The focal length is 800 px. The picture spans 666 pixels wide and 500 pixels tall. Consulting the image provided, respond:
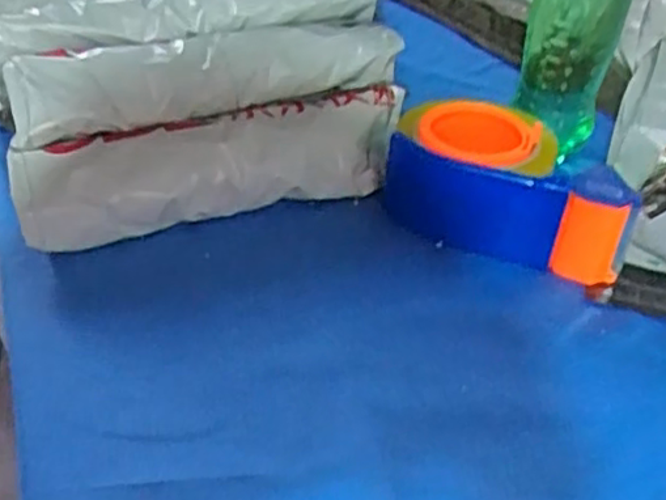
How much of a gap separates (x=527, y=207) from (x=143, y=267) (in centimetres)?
23.2

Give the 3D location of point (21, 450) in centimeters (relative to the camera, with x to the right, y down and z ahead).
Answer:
(-14.9, 9.6, 37.6)

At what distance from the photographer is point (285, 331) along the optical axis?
0.45 m

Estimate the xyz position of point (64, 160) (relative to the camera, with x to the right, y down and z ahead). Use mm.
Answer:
(-161, -54, 472)

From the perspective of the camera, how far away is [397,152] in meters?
0.51

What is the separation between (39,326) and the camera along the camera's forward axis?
43.5 cm

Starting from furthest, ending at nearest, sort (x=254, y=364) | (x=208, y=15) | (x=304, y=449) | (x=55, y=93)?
(x=208, y=15) → (x=55, y=93) → (x=254, y=364) → (x=304, y=449)

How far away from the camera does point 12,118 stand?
0.49 metres

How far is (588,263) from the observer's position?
0.48m

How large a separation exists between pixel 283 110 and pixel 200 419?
8.51 inches

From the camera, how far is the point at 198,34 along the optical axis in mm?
526

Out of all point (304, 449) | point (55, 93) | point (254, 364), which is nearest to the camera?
point (304, 449)

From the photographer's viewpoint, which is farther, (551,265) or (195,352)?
(551,265)

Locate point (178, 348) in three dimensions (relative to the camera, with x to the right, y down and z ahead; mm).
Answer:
(-84, 54, 430)

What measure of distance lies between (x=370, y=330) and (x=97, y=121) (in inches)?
8.23

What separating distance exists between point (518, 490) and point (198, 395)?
0.16 meters

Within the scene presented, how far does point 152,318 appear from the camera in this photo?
44.6cm

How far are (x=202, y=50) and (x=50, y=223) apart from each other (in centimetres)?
15.0

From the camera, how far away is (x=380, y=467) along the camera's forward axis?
0.38 meters

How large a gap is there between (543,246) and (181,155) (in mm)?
226

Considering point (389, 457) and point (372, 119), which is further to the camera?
point (372, 119)

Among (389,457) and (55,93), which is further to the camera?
(55,93)

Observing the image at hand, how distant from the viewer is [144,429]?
385 mm
